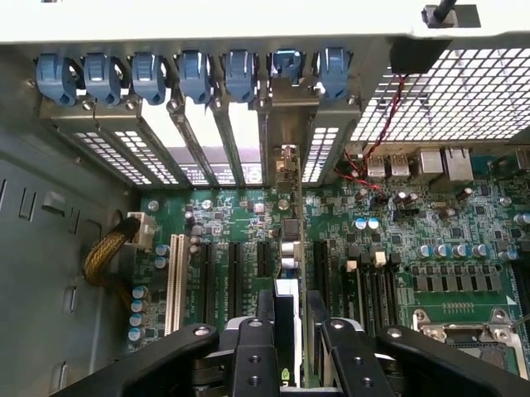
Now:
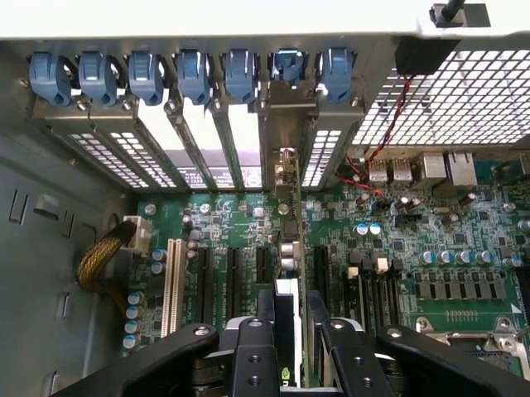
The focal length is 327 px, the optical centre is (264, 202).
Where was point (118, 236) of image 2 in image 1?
[122, 232]
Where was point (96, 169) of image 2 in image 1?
[100, 167]
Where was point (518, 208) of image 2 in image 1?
[514, 202]
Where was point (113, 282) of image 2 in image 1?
[117, 276]
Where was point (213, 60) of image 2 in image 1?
[213, 60]
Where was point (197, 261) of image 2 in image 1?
[199, 256]
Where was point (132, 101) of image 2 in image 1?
[135, 101]
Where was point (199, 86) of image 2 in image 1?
[200, 86]
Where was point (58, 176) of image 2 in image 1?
[64, 174]
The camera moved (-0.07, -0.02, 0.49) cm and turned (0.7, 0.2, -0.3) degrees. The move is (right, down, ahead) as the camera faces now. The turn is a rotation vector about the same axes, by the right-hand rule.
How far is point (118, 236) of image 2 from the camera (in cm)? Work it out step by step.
Same point in image 1: (122, 232)
Lens distortion: small
With the camera's turn undone = (122, 232) rotated by (-0.7, -0.2, 0.3) degrees = (120, 235)
Disparity in x = 120 - 118 = 2 px, too small to triangulate
Estimated depth ~ 17.6 cm
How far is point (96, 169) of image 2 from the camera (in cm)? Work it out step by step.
Same point in image 1: (100, 167)
Lens distortion: small
With the camera's turn undone = (100, 167) rotated by (-0.7, -0.2, 0.3) degrees = (99, 170)
Disparity in x = 99 - 96 = 3 px, too small to triangulate
Estimated depth ~ 20.0 cm
